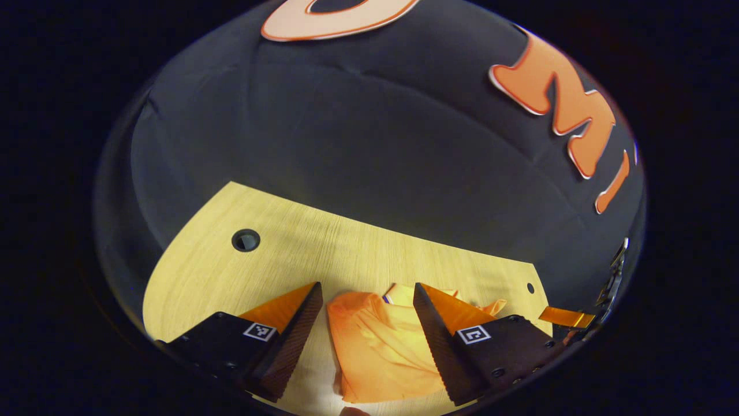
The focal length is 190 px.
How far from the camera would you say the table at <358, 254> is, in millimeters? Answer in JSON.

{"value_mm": 352}

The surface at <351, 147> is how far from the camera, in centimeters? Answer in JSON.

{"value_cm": 27.7}

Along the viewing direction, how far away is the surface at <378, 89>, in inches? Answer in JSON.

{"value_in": 7.9}

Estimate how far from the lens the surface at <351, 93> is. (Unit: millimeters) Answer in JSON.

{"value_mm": 209}

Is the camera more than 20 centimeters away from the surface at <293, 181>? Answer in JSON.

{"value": true}

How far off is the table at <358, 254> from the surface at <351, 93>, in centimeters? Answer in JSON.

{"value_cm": 31.6}

